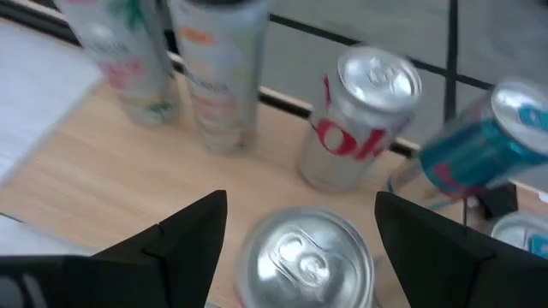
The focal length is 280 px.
Q: If I tell someone standing where the camera is to look left of the white can near (115, 25) to find the blue-tabbed can near (490, 145), is that correct advice? Format: JSON
A: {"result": "no"}
Q: Would the test x > width / 2 evaluate to true for the blue-tabbed can near (490, 145)? Format: JSON
A: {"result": "yes"}
